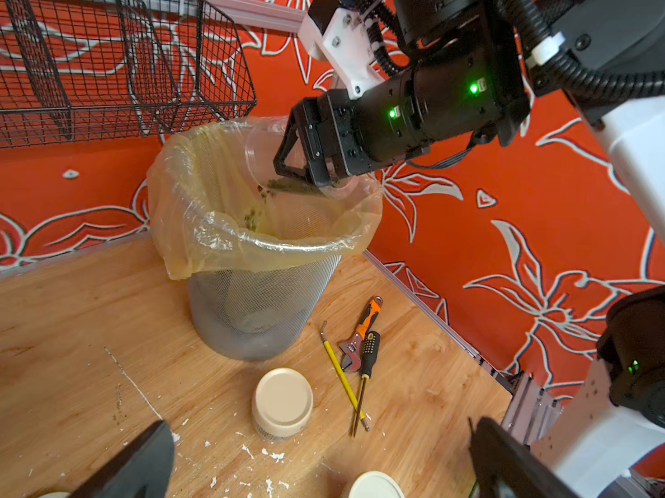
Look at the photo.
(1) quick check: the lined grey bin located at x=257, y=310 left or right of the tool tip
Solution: Should be left.
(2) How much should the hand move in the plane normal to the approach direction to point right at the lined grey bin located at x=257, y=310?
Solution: You'd move 88 mm left and 161 mm down.
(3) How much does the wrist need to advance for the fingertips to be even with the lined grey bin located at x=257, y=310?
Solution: Around 290 mm forward.
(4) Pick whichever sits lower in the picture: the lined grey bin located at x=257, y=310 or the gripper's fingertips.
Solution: In the picture, the gripper's fingertips appear lower than the lined grey bin located at x=257, y=310.
